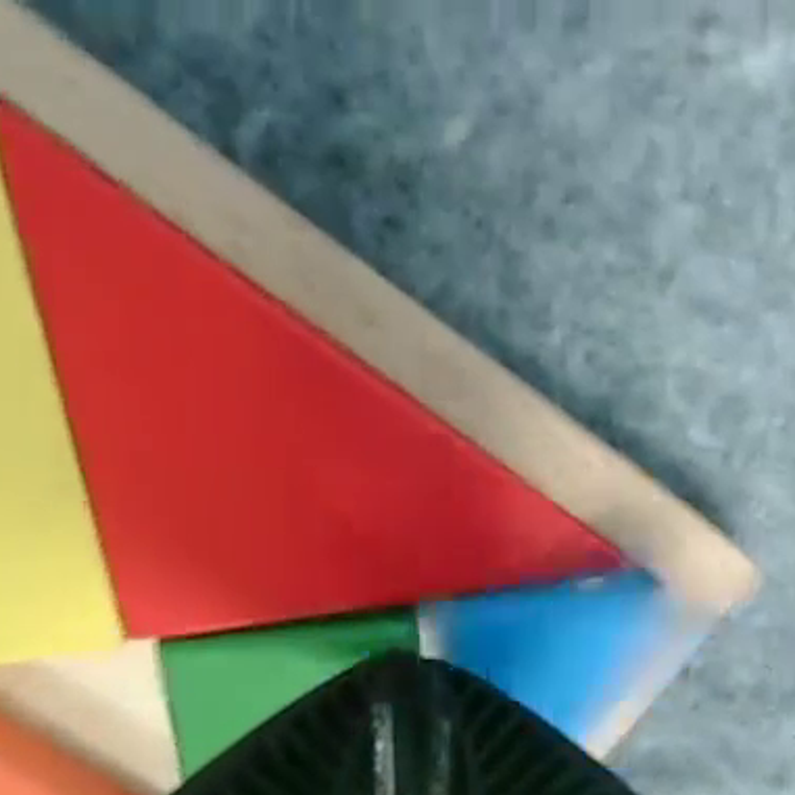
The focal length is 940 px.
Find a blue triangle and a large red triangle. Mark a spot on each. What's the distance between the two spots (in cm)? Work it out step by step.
Blue triangle: pixel (566, 647), depth ≈ 12.7 cm
Large red triangle: pixel (270, 485), depth ≈ 11.9 cm
Gap in the image plane ≈ 4.4 cm
Depth gap = 12.7 - 11.9 = 0.8 cm
Total distance = √(gap in the image plane² + depth gap²) = √(4.4² + 0.8²) = 4.5 cm
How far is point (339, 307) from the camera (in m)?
0.114
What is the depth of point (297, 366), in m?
0.115
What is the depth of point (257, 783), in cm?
9.6
